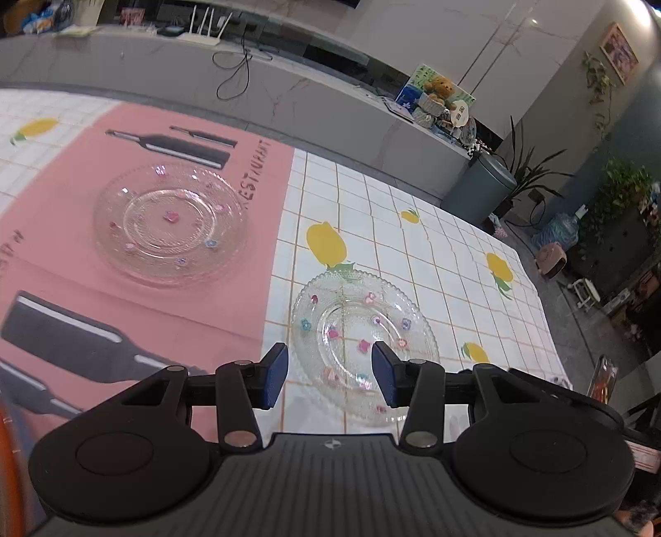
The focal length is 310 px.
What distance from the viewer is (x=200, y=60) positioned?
3.323ft

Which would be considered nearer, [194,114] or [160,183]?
[160,183]

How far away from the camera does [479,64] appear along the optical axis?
1264 millimetres

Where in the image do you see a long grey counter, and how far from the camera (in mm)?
(289, 95), 1212 mm

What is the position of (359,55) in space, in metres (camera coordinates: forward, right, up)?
(1.291, 0.143, 1.135)

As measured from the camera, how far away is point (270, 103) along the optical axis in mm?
1231

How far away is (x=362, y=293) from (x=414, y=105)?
154.0cm

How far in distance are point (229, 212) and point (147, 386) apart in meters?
0.252

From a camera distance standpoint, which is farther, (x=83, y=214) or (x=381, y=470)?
(x=83, y=214)

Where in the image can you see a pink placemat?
[54, 248]

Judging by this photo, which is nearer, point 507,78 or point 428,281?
point 428,281

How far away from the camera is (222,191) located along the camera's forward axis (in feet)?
1.043

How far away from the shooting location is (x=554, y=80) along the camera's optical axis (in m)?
1.237

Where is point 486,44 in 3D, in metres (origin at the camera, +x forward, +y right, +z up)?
(1.163, 0.842, 1.257)

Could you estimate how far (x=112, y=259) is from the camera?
0.211 meters

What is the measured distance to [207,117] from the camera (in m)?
1.175

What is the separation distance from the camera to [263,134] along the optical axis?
50.52 inches

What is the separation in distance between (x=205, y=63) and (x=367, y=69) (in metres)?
0.825

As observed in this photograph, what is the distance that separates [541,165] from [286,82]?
1.686 metres
